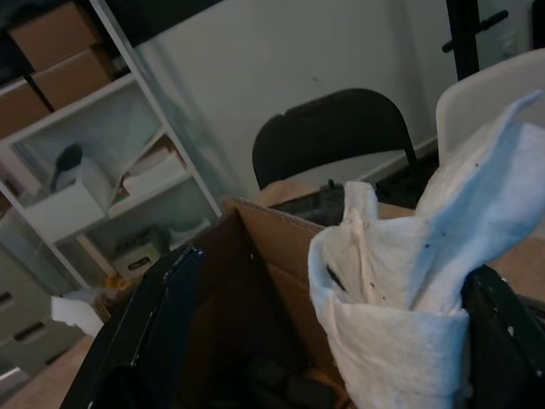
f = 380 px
Question: Can you tell me which is farther away, the spot at 303,189 or the spot at 473,323? Use a full sentence.
Answer: In terms of distance to the camera, between the spot at 303,189 and the spot at 473,323 the larger belongs to the spot at 303,189.

Question: Is the spot at 438,174 nearer the camera than the spot at 176,332 is?
Answer: nope

Question: Depth estimate for the spot at 461,354, please. I need it in mm. Use a full sentence.
Answer: The picture puts the spot at 461,354 at a depth of 81 mm.

Question: I'd like to know the distance between the spot at 438,174 and the spot at 176,332. I need it in mm. Use a full sentence.
Answer: The distance separating the spot at 438,174 and the spot at 176,332 is roughly 81 mm.

Question: What depth does the camera see the spot at 520,361 at in mm? Use a full sentence.
Answer: The spot at 520,361 sits 66 mm from the camera.

Question: Judge whether the spot at 169,341 lies more than 200 mm away from the camera.
Answer: nope

